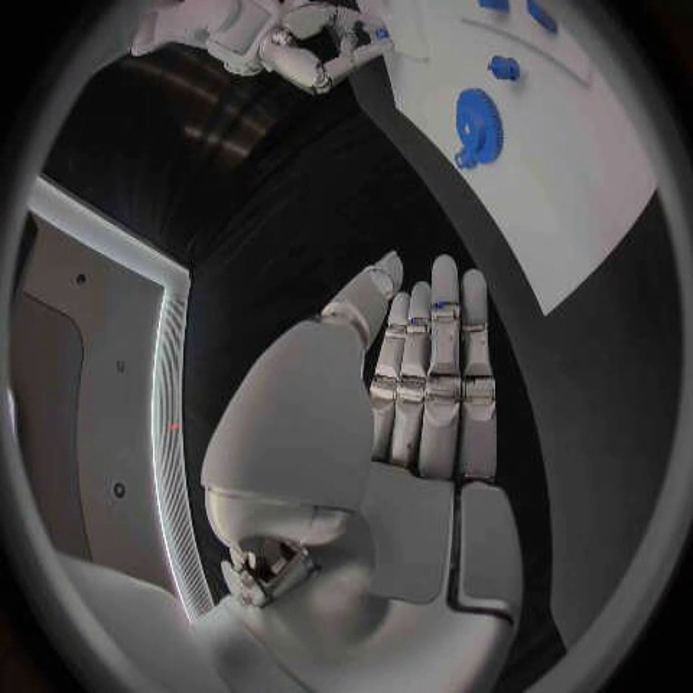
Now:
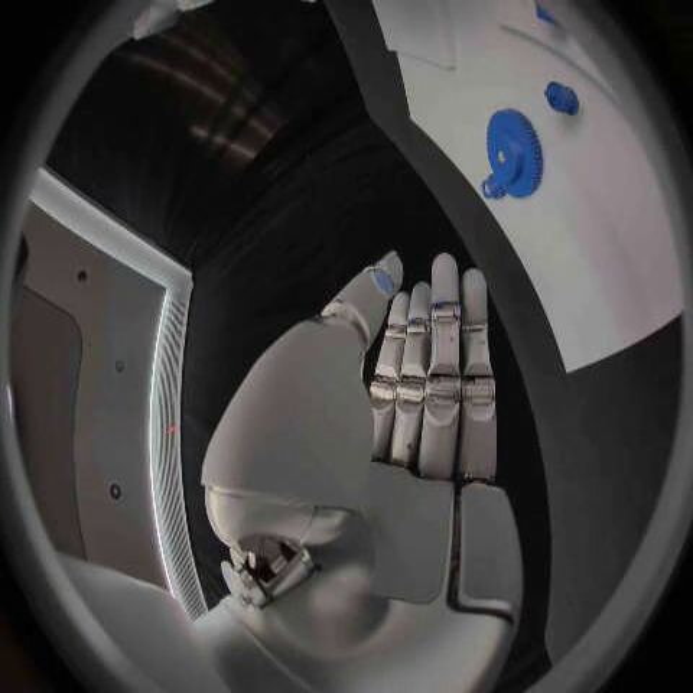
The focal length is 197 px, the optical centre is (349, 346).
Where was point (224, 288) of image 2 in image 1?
[222, 284]
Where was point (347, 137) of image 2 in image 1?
[339, 131]
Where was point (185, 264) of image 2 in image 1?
[182, 263]
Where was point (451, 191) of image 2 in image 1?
[434, 171]
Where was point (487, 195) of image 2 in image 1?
[460, 166]
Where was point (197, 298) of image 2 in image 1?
[195, 295]
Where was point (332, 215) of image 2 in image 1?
[326, 207]
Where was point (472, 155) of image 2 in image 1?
[446, 132]
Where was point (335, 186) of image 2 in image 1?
[328, 179]
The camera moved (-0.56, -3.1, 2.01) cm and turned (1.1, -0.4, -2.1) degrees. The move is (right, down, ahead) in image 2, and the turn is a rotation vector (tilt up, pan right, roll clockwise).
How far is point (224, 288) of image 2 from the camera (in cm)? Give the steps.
Match in image 1: (222, 284)
Lens distortion: too large to triangulate
Estimated depth ~ 110.6 cm
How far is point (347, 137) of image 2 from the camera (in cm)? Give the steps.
Match in image 1: (339, 131)
Lens distortion: too large to triangulate
Estimated depth ~ 90.4 cm
